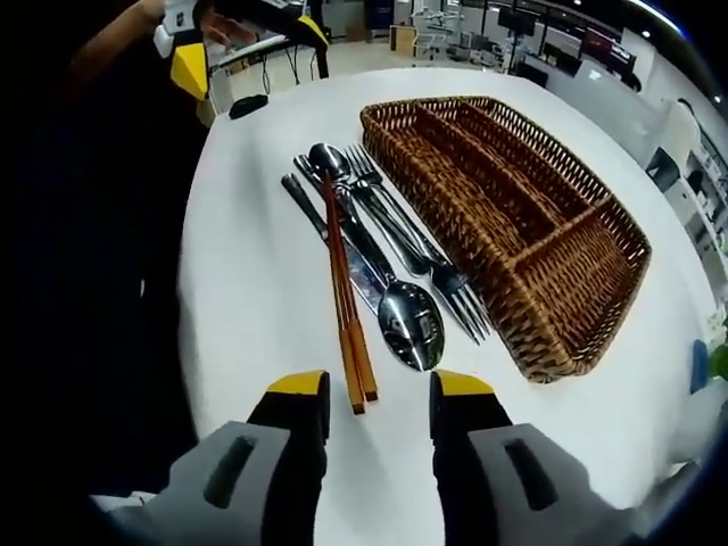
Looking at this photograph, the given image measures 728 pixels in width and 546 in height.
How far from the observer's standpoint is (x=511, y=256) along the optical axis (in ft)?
0.635

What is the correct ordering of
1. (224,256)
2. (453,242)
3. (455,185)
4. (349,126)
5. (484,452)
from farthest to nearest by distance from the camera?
1. (349,126)
2. (455,185)
3. (224,256)
4. (453,242)
5. (484,452)

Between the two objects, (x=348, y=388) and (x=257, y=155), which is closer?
(x=348, y=388)

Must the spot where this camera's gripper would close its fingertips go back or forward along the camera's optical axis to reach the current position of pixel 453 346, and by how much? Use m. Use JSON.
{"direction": "forward", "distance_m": 0.038}

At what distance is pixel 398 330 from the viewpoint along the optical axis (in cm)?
16.8

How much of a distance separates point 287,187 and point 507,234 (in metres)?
0.244

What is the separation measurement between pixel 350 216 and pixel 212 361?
7.37 inches

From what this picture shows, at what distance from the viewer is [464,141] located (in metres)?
0.228

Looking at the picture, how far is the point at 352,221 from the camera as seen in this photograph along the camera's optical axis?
0.226m

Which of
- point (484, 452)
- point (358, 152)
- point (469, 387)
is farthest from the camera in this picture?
point (358, 152)

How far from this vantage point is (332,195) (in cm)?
23.9

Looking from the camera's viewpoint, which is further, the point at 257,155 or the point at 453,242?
the point at 257,155

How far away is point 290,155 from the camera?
0.963 feet

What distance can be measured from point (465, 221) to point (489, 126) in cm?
21.4

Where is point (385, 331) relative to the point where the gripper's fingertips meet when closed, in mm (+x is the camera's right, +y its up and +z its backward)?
(-5, 8, -43)

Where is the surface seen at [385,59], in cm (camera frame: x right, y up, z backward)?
(13.2, 339.1, -285.5)

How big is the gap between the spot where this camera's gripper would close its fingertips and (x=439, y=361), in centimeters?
4.9

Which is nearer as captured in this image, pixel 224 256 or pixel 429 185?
pixel 429 185

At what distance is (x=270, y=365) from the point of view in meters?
0.160

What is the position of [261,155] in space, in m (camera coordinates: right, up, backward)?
(-0.173, 0.166, -0.302)

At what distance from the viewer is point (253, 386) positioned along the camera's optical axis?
150 mm

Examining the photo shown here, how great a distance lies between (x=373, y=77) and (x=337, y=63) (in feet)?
12.389

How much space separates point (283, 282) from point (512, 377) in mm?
203

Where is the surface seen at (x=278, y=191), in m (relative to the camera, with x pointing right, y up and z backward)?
(-0.116, 0.088, -0.255)

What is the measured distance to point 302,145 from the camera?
0.306 meters

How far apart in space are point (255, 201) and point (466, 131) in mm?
315

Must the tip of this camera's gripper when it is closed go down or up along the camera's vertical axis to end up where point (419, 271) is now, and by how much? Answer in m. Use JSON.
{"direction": "up", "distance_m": 0.051}
